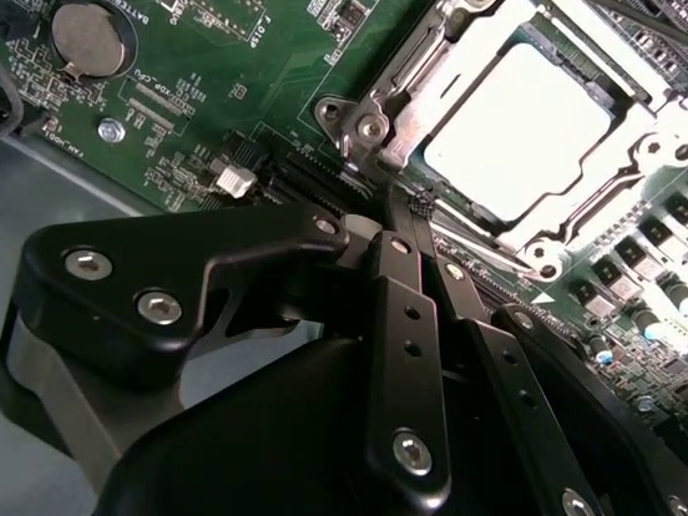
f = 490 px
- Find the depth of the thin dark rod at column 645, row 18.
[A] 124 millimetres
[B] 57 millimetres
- [A] 124 millimetres
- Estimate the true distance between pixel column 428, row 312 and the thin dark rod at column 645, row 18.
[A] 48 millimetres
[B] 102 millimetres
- [B] 102 millimetres
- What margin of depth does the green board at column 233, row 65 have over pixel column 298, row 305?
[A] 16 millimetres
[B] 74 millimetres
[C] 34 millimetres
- [C] 34 millimetres
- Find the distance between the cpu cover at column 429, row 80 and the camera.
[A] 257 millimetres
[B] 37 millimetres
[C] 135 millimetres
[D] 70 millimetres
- [C] 135 millimetres
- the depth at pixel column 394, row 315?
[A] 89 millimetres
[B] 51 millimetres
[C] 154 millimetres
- [A] 89 millimetres
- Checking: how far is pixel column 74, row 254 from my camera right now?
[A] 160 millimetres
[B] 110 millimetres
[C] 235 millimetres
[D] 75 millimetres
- [D] 75 millimetres
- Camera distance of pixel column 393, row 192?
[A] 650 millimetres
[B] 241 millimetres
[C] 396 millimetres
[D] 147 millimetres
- [D] 147 millimetres
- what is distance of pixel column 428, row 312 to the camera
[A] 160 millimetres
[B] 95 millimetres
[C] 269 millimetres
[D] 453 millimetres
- [B] 95 millimetres
